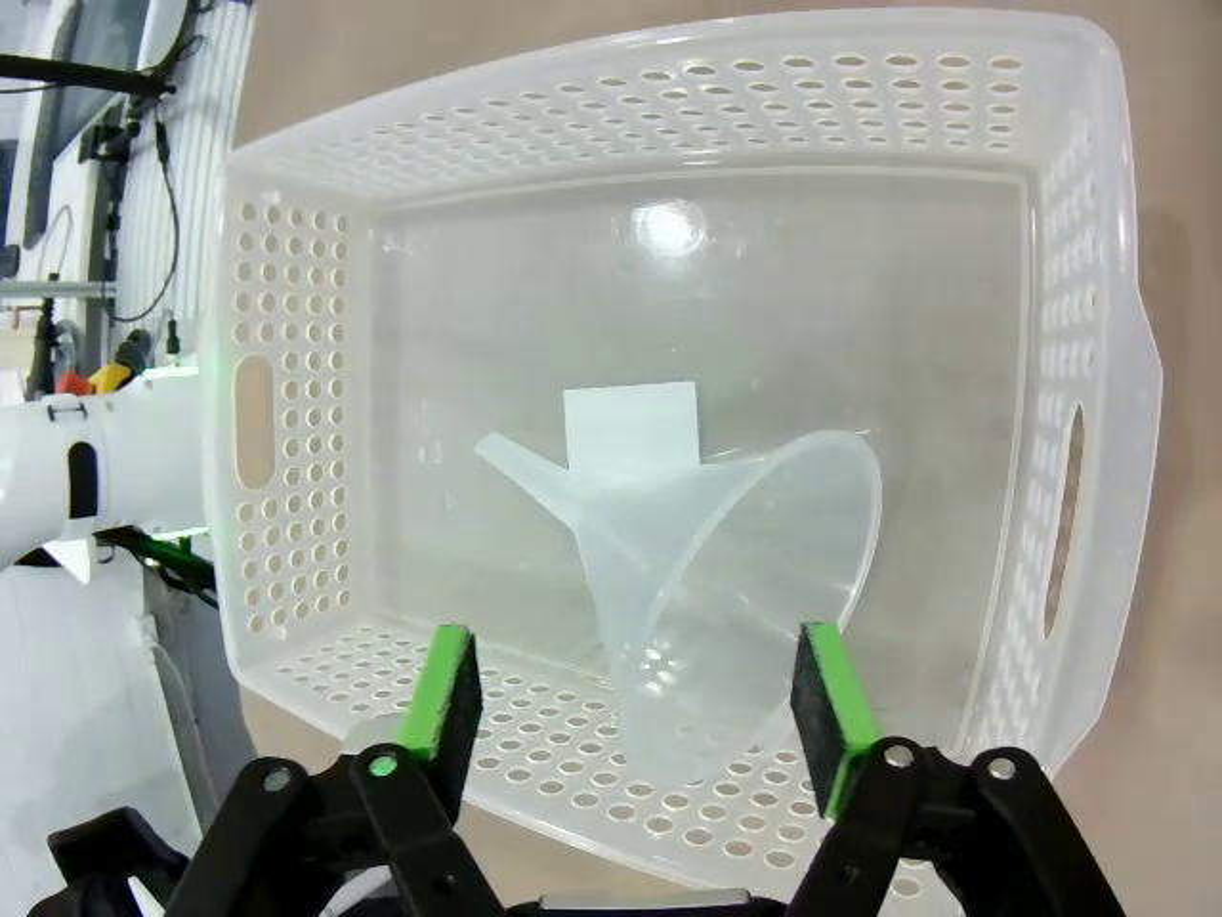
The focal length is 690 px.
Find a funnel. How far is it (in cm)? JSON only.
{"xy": [766, 564], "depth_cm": 21.5}
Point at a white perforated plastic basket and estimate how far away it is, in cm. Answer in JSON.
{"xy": [850, 220], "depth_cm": 19.3}
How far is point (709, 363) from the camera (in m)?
0.221
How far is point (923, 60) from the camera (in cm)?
12.2
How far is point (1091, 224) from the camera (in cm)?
11.5
